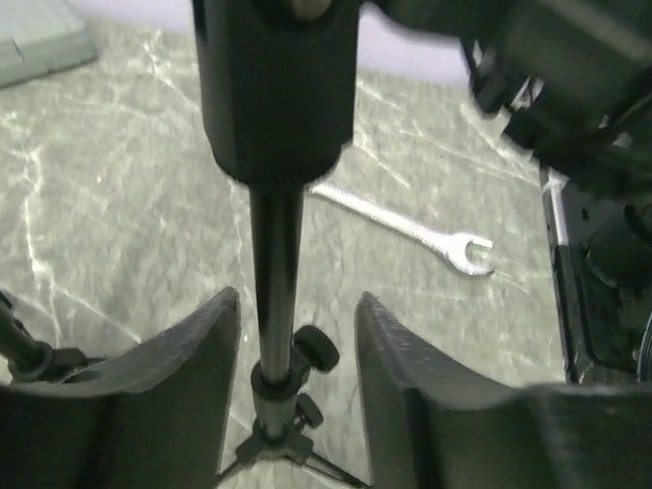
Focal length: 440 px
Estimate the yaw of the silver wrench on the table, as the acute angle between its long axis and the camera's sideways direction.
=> ~21 deg
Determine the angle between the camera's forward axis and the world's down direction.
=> ~36 deg
